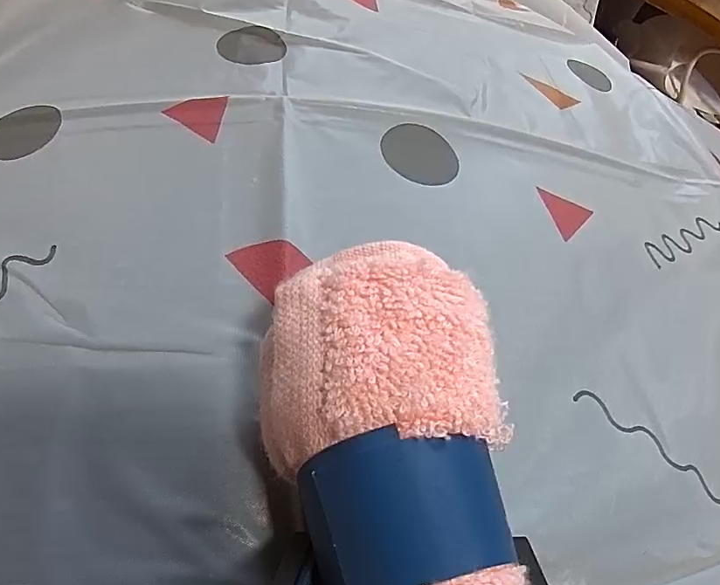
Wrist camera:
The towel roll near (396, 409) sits 10.0 centimeters from the camera.
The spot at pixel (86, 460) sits 11.5 centimeters from the camera.
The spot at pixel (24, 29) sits 19.1 centimeters from the camera.
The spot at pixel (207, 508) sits 11.5 centimeters from the camera.
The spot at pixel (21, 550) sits 9.8 centimeters from the camera.
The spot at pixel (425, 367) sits 10.5 centimeters from the camera.
